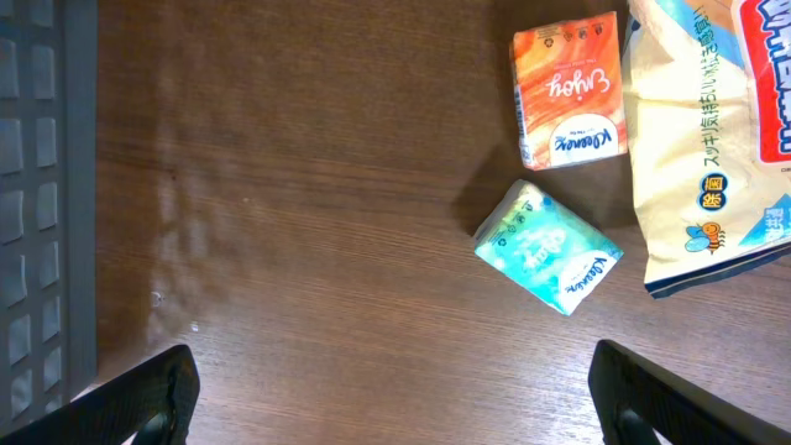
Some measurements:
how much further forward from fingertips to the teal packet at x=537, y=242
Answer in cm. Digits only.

13.7

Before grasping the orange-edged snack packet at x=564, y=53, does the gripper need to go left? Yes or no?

no

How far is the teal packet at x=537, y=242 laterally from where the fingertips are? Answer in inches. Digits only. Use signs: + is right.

3.3

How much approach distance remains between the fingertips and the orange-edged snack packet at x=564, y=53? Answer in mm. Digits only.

158

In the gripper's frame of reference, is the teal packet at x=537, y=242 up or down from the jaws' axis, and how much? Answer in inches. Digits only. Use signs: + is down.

1.6

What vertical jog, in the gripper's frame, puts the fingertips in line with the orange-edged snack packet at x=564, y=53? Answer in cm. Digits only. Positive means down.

-6.0

